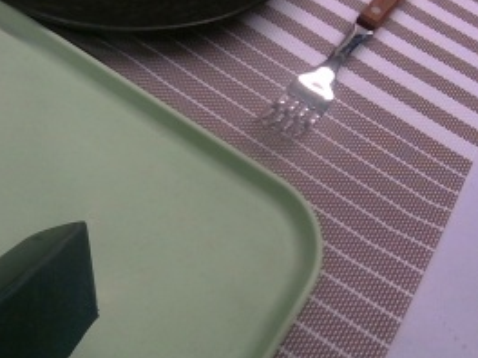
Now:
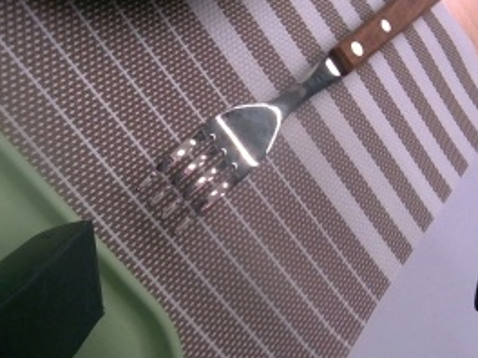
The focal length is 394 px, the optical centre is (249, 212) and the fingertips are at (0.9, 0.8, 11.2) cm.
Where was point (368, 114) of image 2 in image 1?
[406, 52]
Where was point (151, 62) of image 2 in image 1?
[242, 65]
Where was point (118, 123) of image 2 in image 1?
[233, 103]
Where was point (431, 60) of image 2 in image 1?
[449, 1]
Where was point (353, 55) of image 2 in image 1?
[373, 14]
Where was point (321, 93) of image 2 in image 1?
[360, 49]
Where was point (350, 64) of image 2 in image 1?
[374, 21]
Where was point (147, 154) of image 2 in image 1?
[255, 115]
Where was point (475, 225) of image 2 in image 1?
out of view
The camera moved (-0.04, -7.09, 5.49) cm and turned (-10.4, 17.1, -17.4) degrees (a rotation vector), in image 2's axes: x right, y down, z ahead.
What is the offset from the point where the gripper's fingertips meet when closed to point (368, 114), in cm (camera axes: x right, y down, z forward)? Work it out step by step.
Match in image 1: (406, 52)
Lens distortion: small
Corrected for the turn = (406, 52) rotated by (10.4, -17.1, 17.4) degrees = (339, 20)
Shift in y = 20 - 114 = -94 px
Pixels from centre = 20 - 212 = -192 px
Depth = (focal length * move down - pixels from centre * move ahead) / shift = (394 * (-7.09) - (-192) * 5.49) / (-94) = (-2793.46 - (-1054.08)) / (-94) = -1739.38 / (-94) = 18.5 cm
Right of the camera = (x - centre x) * depth / focal length = (368 - 249) * 18.5 / 394 = 5.6 cm
Down from the camera = (y - centre y) * depth / focal length = (114 - 212) * 18.5 / 394 = -4.6 cm
Offset = (right, down, depth) - fingertips = (5.6, -4.6, 18.5) - (0.9, 0.8, 11.2) = (4.7, -5.4, 7.3) cm
Between the fingers? no
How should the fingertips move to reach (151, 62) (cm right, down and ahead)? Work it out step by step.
Match in image 1: (242, 65)
Lens distortion: small
Corrected for the turn = (242, 65) rotated by (10.4, -17.1, 17.4) degrees = (179, -44)
Shift in y = -44 - 62 = -106 px
Pixels from centre = -44 - 212 = -256 px
Depth = (focal length * move down - pixels from centre * move ahead) / shift = (394 * (-7.09) - (-256) * 5.49) / (-106) = (-2793.46 - (-1405.44)) / (-106) = -1388.02 / (-106) = 13.1 cm
Right of the camera = (x - centre x) * depth / focal length = (151 - 249) * 13.1 / 394 = -3.3 cm
Down from the camera = (y - centre y) * depth / focal length = (62 - 212) * 13.1 / 394 = -5.0 cm
Offset = (right, down, depth) - fingertips = (-3.3, -5.0, 13.1) - (0.9, 0.8, 11.2) = (-4.2, -5.8, 1.9) cm
Between the fingers? no
